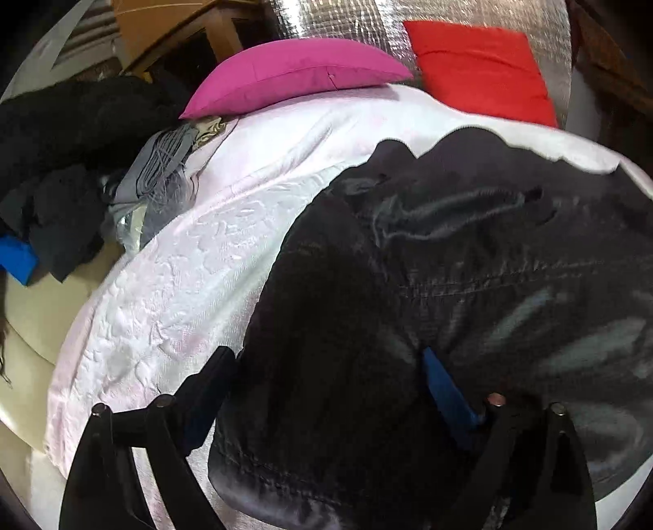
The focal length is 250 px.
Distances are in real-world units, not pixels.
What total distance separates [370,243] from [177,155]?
16.44 inches

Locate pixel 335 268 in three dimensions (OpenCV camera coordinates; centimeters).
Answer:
(0.7, -0.8, 15.4)

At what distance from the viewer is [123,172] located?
317 mm

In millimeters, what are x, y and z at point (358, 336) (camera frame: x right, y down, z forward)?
(18, 29, 125)

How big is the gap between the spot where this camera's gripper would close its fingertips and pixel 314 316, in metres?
0.016

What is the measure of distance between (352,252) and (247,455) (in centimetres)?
13.2

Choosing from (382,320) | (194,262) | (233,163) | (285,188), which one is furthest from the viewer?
(233,163)

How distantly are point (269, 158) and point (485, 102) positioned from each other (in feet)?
1.824

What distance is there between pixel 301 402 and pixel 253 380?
2.6cm

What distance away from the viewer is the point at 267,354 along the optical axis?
12.1 centimetres

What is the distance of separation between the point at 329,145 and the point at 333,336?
36.1cm

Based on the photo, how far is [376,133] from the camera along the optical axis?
35.7 centimetres

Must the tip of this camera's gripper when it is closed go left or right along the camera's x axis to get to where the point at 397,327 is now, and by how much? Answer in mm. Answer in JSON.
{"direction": "right", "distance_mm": 40}

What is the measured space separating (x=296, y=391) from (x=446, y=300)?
95 mm

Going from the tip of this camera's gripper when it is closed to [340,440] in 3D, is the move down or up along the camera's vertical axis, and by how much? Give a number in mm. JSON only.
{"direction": "down", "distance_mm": 35}

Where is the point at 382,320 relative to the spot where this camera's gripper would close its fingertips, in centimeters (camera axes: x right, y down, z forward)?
(3.2, -1.3, 0.0)

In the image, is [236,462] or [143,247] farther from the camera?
[143,247]

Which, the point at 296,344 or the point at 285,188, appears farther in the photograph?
the point at 285,188

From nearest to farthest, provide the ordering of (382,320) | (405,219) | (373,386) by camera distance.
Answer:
(373,386) < (382,320) < (405,219)

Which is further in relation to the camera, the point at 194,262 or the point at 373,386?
the point at 194,262

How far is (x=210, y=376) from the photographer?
86 mm

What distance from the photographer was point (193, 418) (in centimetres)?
6.5

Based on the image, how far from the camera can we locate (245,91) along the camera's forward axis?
34.5 centimetres

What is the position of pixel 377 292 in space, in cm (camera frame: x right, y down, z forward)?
(3.2, 0.7, 14.3)

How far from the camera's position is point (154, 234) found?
1.164 ft

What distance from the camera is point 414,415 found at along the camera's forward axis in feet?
0.311

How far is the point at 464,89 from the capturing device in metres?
0.425
